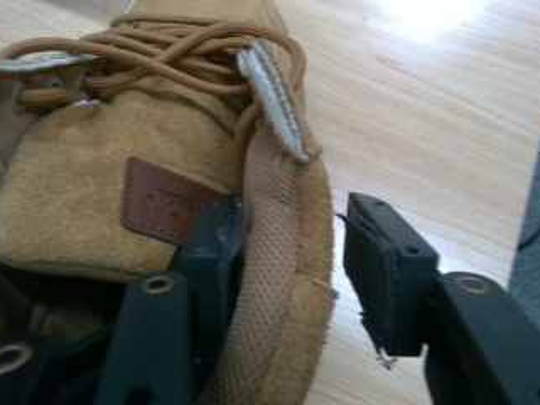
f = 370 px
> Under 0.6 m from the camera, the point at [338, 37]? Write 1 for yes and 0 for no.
1
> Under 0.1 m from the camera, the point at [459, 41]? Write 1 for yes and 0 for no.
0
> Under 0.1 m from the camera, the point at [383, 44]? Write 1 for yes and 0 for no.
0
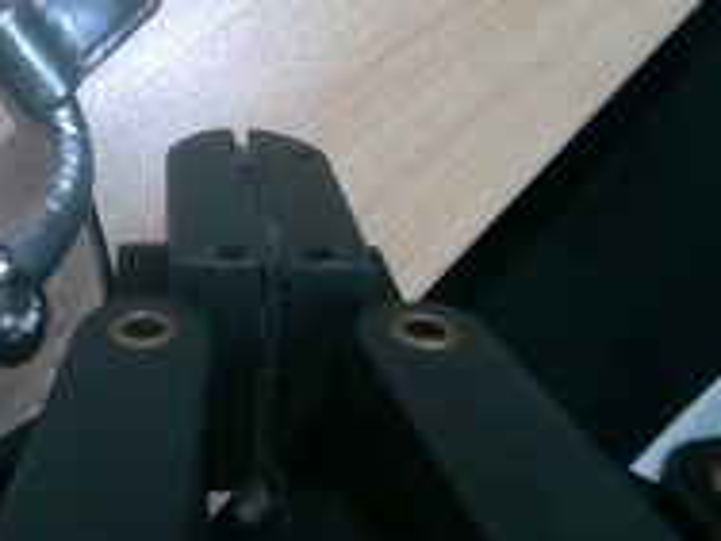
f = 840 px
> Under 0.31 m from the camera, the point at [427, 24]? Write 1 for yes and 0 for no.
1
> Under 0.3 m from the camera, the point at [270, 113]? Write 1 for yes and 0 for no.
1
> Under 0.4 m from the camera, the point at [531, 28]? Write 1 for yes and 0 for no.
1
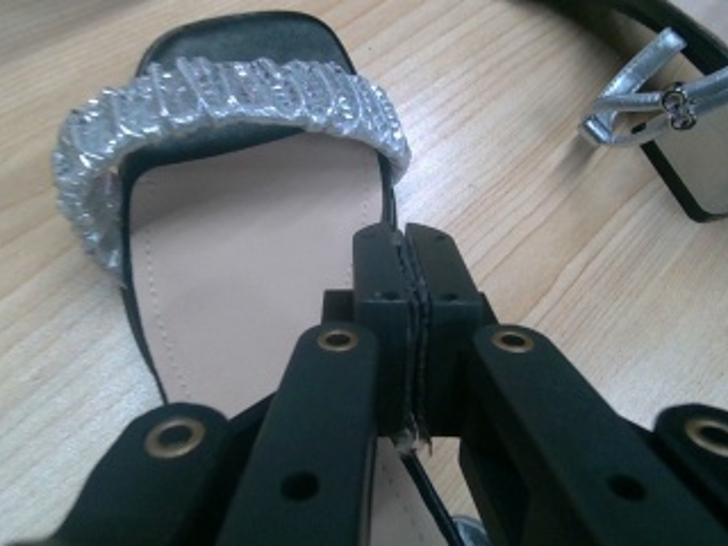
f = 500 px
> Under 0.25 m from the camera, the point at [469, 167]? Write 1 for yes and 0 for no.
1
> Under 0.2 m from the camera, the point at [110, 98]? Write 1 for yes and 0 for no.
1
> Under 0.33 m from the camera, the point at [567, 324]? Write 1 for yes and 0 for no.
1
